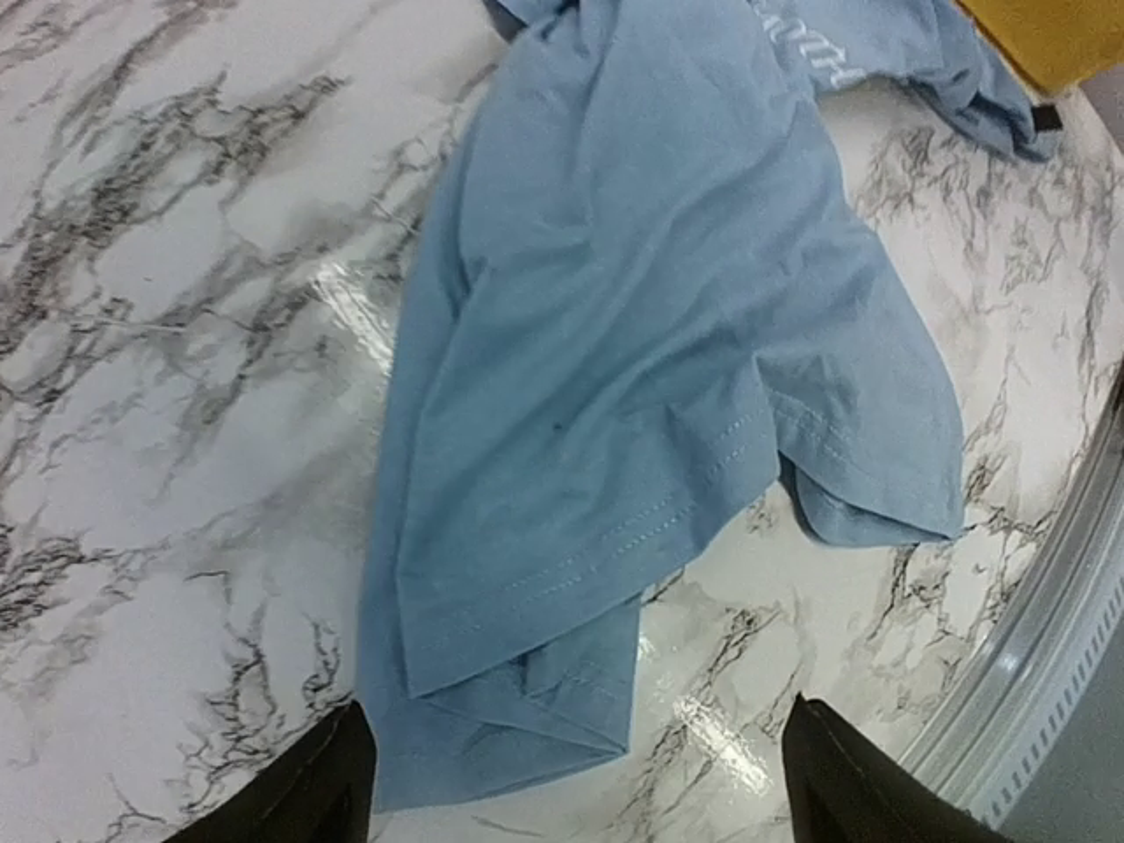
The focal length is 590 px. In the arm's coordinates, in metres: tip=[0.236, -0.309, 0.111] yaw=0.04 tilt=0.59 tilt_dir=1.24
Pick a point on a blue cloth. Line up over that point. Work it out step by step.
Blue cloth: at (654, 306)
Where the gripper would land: (518, 646)
Offset right in the picture: about 0.044 m
Offset up in the picture: about 0.102 m
Picture right, in the arm's axes = (cos(yaw), sin(yaw)) = (cos(0.04), sin(0.04)) = (0.999, 0.040)
Picture up, in the arm's axes = (-sin(yaw), cos(yaw)) = (-0.040, 0.999)
Move = offset right * picture right + offset up * picture up = 0.044 * (0.999, 0.040) + 0.102 * (-0.040, 0.999) = (0.040, 0.104) m
Goal = tip + move = (0.236, -0.309) + (0.040, 0.104) = (0.276, -0.205) m
Distance to move = sqrt(0.040^2 + 0.104^2) = 0.111 m
Lined up before moving (within 0.02 m)? 0.111 >= 0.02, so no
